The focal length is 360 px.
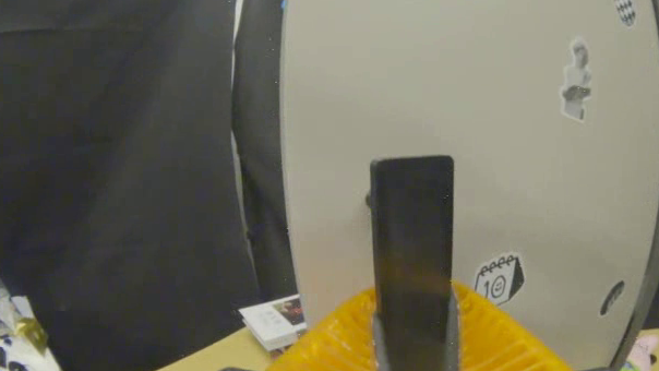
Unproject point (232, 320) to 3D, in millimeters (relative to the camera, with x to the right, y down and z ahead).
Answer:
(-403, 597, 1279)

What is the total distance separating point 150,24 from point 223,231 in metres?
0.86

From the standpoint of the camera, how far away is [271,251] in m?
1.30

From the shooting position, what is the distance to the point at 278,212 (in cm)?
123.9

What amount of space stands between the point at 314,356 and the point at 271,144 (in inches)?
45.00

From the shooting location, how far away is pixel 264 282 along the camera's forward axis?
1.34m

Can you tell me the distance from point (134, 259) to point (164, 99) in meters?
0.59

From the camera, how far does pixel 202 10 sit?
3.627ft

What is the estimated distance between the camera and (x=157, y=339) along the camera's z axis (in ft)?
3.43

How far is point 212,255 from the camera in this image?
1233 mm

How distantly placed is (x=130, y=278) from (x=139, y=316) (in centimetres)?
15.5

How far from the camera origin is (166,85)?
107.5cm

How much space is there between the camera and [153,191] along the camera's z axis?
1077 millimetres

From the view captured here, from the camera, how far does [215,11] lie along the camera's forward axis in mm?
1142

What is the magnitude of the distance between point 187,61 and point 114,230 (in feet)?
2.23

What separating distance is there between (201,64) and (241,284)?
0.92 m

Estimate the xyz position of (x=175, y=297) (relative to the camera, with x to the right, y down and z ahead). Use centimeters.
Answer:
(-56.1, 44.6, 112.0)

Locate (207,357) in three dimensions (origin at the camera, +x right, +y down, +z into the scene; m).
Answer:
(-0.322, 0.474, 0.744)
